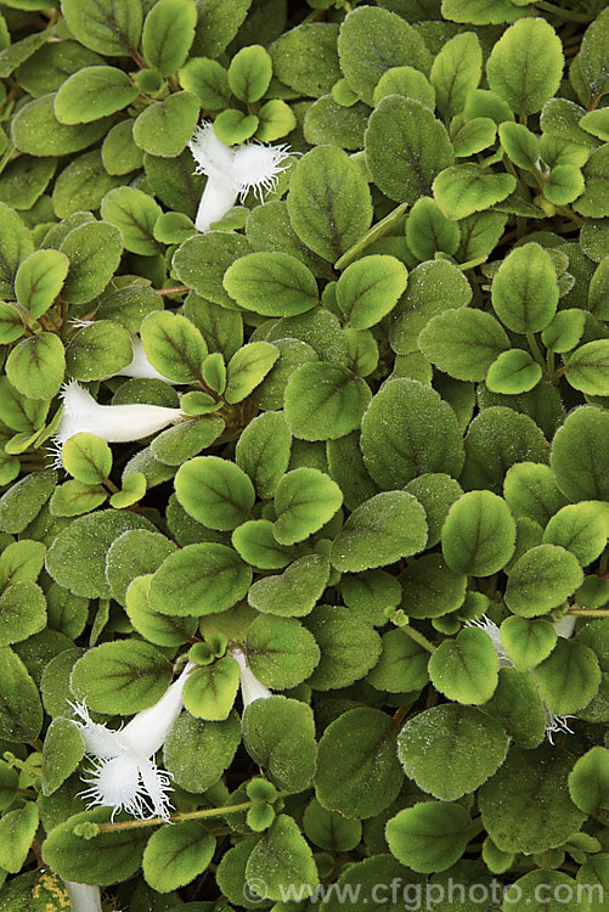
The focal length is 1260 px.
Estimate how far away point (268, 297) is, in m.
0.33
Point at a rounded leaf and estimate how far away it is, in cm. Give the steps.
Position in the image: (451, 749)
Opposite edges: (399, 756), (507, 742)
Size in pixels = √((507 − 399)² + (756 − 742)²) = 109 px
Physical size ≈ 2.5 cm
Distance = focal length × physical size ÷ size in pixels = 1260 × 2.5 ÷ 109 = 28.9 cm
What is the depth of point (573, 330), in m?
0.32
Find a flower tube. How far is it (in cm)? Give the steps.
Position in the image: (131, 756)
Opposite edges: (112, 815), (189, 662)
Size in pixels = √((189 − 112)² + (815 − 662)²) = 171 px
Physical size ≈ 4.1 cm
Distance = focal length × physical size ÷ size in pixels = 1260 × 4.1 ÷ 171 = 30.2 cm
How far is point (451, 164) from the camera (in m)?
0.34
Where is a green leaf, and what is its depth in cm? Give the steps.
Position in the image: (328, 202)
Opposite edges: (322, 146), (334, 262)
Size in pixels = √((334 − 322)² + (262 − 146)²) = 117 px
Physical size ≈ 3.1 cm
Distance = focal length × physical size ÷ size in pixels = 1260 × 3.1 ÷ 117 = 33.4 cm
